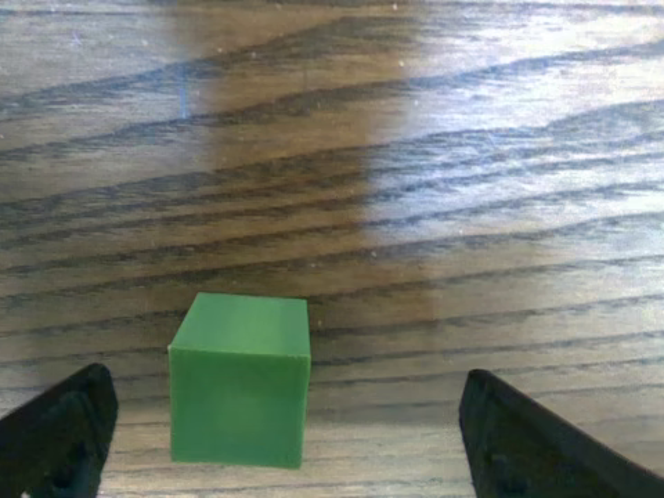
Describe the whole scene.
A plain green block rests on a brown surface with dark wood grain running across it. The blurry dark tips of a gripper reach in from the lower left and lower right, with the block between them but nearer the left one. Bright light reflects off the surface toward the upper right.

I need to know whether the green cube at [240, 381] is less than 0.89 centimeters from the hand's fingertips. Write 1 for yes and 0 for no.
0

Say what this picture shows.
A green block sits on a wood-grained surface between two dark gripper fingers.

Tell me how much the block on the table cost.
Can't tell from the photo.

